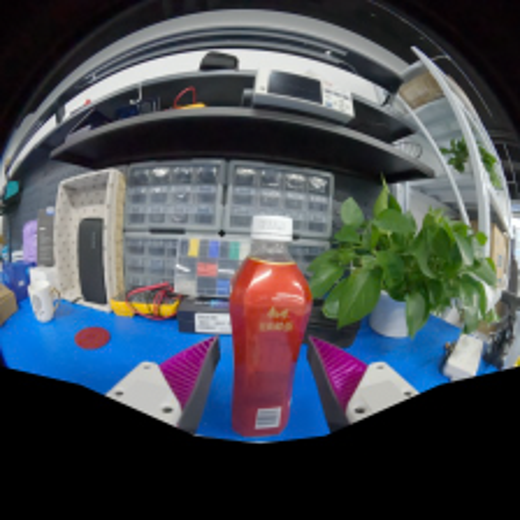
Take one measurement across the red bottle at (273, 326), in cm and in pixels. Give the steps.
Actual span ≈ 5.1 cm
Opposite edges: (233, 326), (305, 326)
Apparent span = 305 - 233 = 72 px
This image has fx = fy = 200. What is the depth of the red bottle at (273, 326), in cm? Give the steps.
Distance from the camera = focal length × actual span / apparent span = 200 × 5.1 / 72 = 14.2 cm
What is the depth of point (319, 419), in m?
0.178
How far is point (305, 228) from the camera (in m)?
0.512
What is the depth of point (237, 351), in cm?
14.0
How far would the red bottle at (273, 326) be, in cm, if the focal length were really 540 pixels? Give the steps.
Distance from the camera = focal length × actual span / apparent span = 540 × 5.1 / 72 = 38.2 cm
